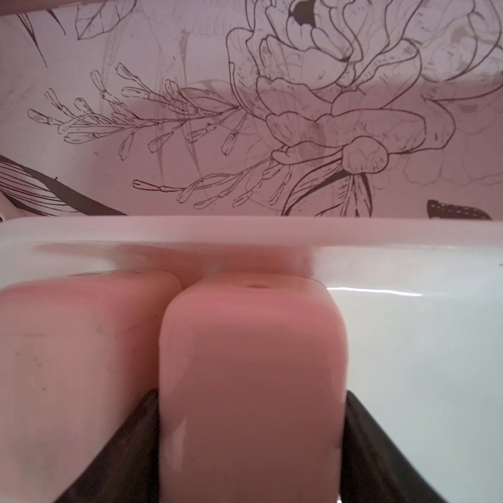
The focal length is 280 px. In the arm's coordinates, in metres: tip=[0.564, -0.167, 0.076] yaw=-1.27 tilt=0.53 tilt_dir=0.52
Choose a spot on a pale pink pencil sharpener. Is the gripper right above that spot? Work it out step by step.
Pale pink pencil sharpener: at (253, 348)
Spot straight below the gripper: (250, 405)
Error right in the image ≈ 0.004 m
Error up in the image ≈ 0.025 m
Image right, in the arm's axes = (cos(yaw), sin(yaw)) = (cos(-1.27), sin(-1.27)) = (0.296, -0.955)
Image up, in the arm's axes = (-sin(yaw), cos(yaw)) = (0.955, 0.296)
Move = error right × image right + error up × image up = 0.004 × (0.296, -0.955) + 0.025 × (0.955, 0.296) = (0.025, 0.004) m
Target = tip + move = (0.564, -0.167) + (0.025, 0.004) = (0.589, -0.163) m
Distance to move = √(0.025² + 0.004²) = 0.025 m
Lined up (within 0.02 m)? 0.025 ≥ 0.02, so no
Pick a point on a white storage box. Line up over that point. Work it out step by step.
White storage box: at (165, 231)
Spot straight below the gripper: (250, 405)
Error right in the image ≈ -0.025 m
Error up in the image ≈ 0.054 m
Image right, in the arm's axes = (cos(yaw), sin(yaw)) = (cos(-1.27), sin(-1.27)) = (0.296, -0.955)
Image up, in the arm's axes = (-sin(yaw), cos(yaw)) = (0.955, 0.296)
Move = error right × image right + error up × image up = -0.025 × (0.296, -0.955) + 0.054 × (0.955, 0.296) = (0.044, 0.040) m
Target = tip + move = (0.564, -0.167) + (0.044, 0.040) = (0.608, -0.127) m
Distance to move = √(0.044² + 0.040²) = 0.059 m
Already lined up (within 0.02 m)? 0.059 ≥ 0.02, so no
